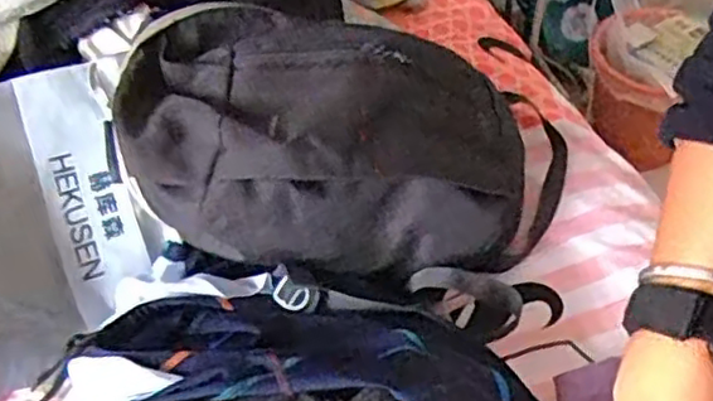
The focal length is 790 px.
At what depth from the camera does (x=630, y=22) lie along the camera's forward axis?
1.460 m

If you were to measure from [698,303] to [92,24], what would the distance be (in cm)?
60.6

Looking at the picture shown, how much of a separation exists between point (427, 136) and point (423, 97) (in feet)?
0.129

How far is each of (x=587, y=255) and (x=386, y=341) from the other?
0.792 ft

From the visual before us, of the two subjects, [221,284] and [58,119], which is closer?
[221,284]

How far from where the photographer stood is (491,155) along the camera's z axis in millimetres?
668

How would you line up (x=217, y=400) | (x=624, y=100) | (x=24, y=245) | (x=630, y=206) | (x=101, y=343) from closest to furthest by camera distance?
(x=217, y=400), (x=101, y=343), (x=24, y=245), (x=630, y=206), (x=624, y=100)

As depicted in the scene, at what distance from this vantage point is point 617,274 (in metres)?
0.689

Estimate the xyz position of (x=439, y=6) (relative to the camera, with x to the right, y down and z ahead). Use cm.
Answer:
(10.0, -23.4, 94.6)

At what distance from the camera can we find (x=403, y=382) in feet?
1.705

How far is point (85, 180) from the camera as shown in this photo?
69.6 cm

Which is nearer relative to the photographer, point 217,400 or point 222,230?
point 217,400

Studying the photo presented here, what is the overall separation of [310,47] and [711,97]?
1.258 ft

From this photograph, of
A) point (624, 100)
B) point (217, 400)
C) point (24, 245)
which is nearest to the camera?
point (217, 400)

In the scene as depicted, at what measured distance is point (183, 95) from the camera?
655 millimetres

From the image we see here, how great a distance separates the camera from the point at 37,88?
0.698 meters

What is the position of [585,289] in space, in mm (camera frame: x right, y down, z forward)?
(196, 76, 682)

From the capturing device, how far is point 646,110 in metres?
1.359

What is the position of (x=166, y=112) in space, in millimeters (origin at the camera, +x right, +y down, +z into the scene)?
(-153, -71, 643)

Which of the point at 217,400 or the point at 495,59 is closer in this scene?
the point at 217,400

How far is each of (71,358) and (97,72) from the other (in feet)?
0.820

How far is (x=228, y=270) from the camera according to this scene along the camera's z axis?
0.653 metres

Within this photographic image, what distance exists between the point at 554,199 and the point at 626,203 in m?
0.067
